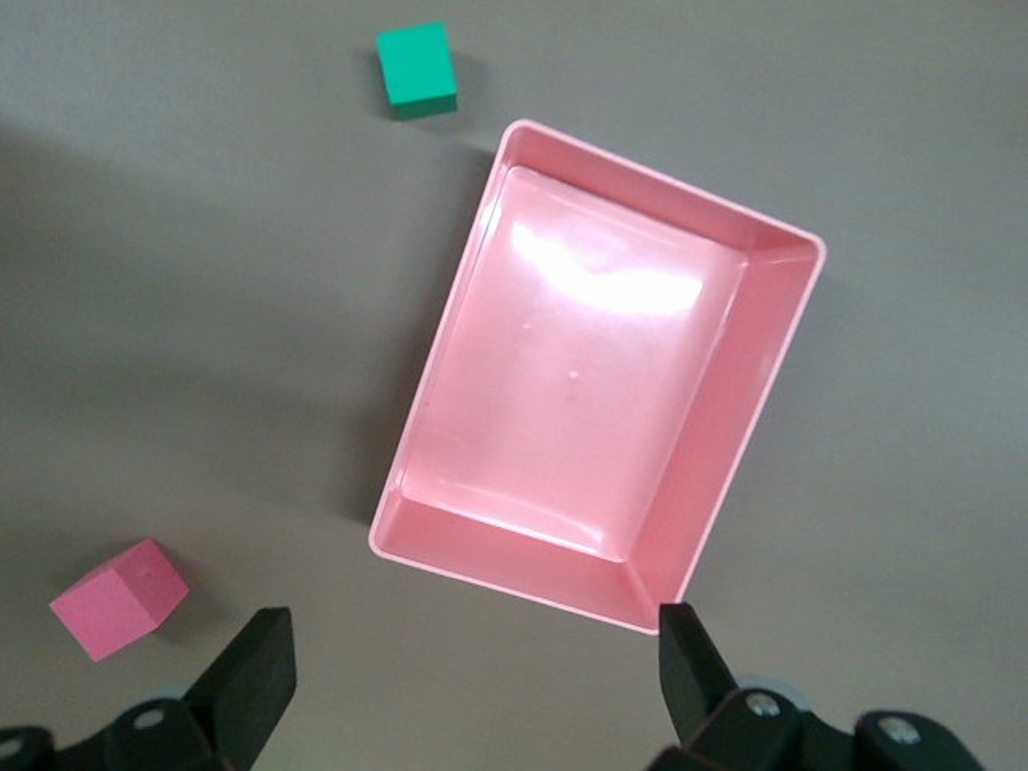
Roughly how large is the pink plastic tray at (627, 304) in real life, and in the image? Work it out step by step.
Actual span ≈ 32.1 cm
Opposite edges: (506, 591), (670, 180)
Span in pixels = sqrt((670 - 506)^2 + (591 - 180)^2) = 443 px
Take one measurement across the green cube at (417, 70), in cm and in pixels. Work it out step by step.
Actual span ≈ 4.8 cm
Opposite edges: (385, 77), (451, 64)
Span in pixels = sqrt((451 - 385)^2 + (77 - 64)^2) = 67 px
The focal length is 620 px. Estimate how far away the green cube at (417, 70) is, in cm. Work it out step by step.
Depth = focal length * actual span / span in pixels = 620 * 4.8 / 67 = 44.4 cm
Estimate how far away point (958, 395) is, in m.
0.569
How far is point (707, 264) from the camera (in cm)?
52.9
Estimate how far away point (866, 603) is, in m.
0.600
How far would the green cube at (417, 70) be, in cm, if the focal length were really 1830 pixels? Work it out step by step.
Depth = focal length * actual span / span in pixels = 1830 * 4.8 / 67 = 131.1 cm
